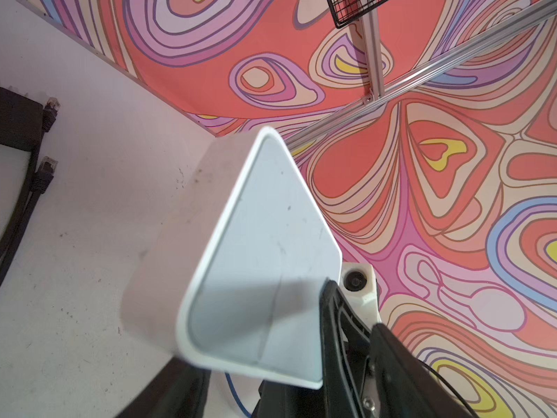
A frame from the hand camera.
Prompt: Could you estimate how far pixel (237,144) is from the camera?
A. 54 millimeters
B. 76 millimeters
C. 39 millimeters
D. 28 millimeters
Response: B

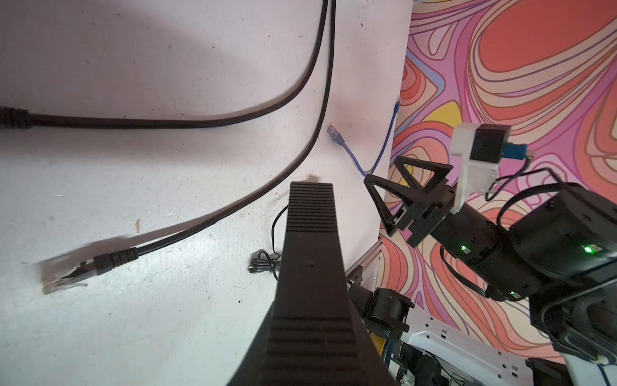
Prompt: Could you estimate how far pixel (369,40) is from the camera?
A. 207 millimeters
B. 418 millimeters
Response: B

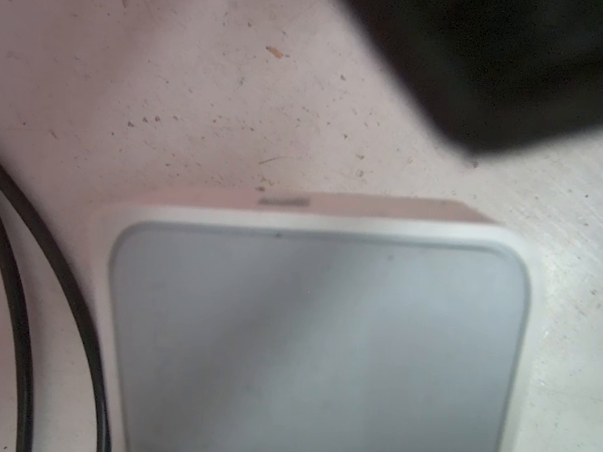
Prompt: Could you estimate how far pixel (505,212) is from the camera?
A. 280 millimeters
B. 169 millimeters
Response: B

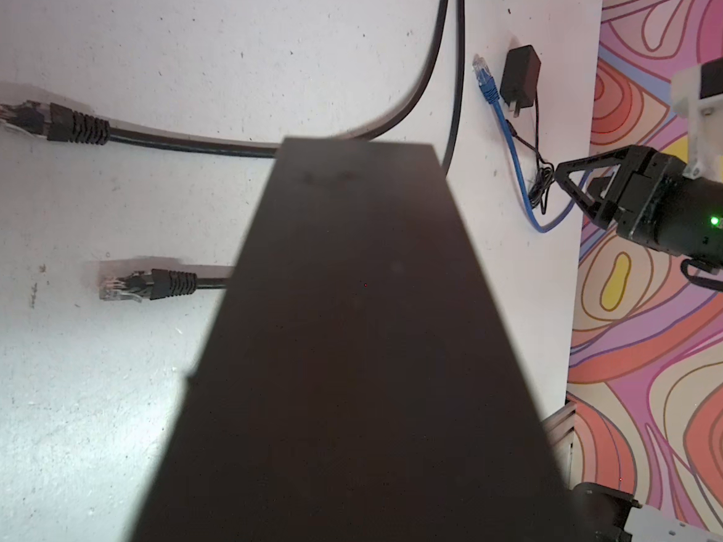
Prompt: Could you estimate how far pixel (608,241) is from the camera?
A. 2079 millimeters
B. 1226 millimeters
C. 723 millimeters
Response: C

